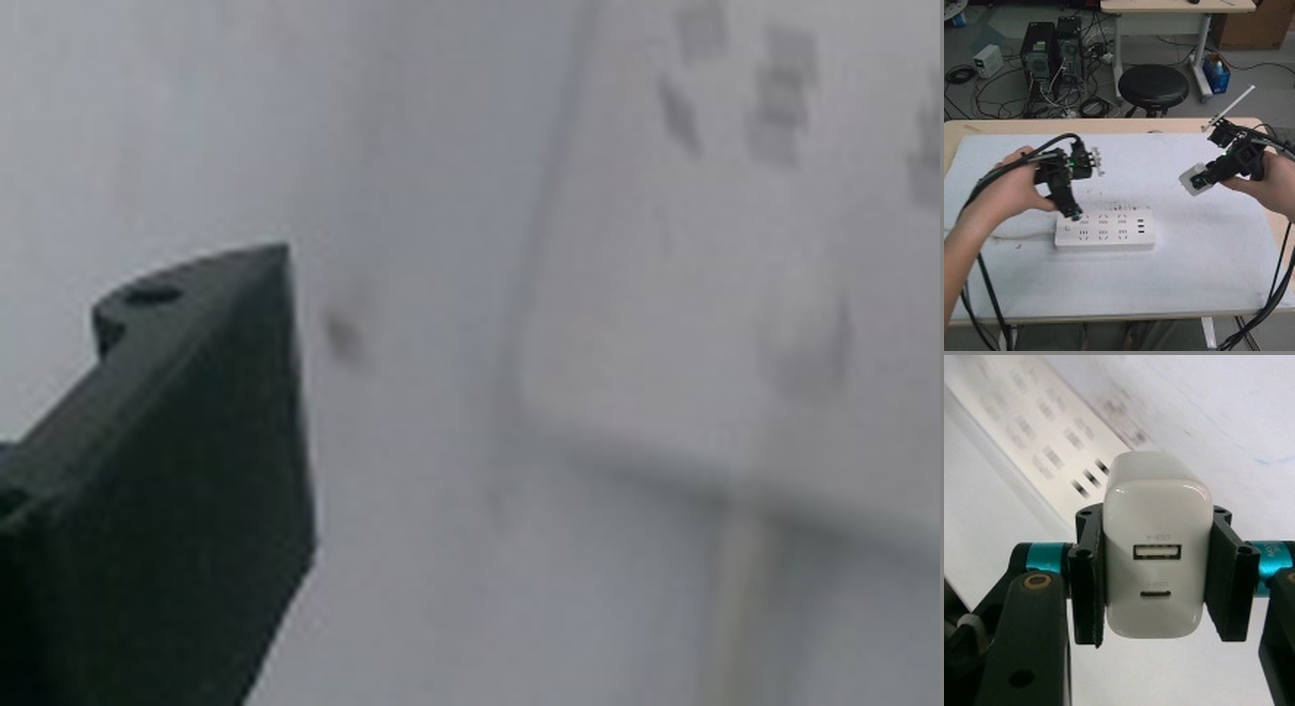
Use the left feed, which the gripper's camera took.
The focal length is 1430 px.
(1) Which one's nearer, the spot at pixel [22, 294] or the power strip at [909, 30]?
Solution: Should be the power strip at [909, 30].
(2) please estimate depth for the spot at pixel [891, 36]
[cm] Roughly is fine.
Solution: 20 cm or so.
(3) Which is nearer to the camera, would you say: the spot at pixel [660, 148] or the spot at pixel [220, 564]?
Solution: The spot at pixel [220, 564] is nearer the lens.
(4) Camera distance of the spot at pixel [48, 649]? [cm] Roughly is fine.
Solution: It's about 8 cm away.
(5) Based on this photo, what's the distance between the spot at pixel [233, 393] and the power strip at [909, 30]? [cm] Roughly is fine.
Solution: Roughly 14 cm.
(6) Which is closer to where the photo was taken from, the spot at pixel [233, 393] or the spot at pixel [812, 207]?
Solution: The spot at pixel [233, 393] is closer to the camera.
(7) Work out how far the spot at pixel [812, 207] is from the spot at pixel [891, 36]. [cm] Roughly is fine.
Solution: Approximately 3 cm.
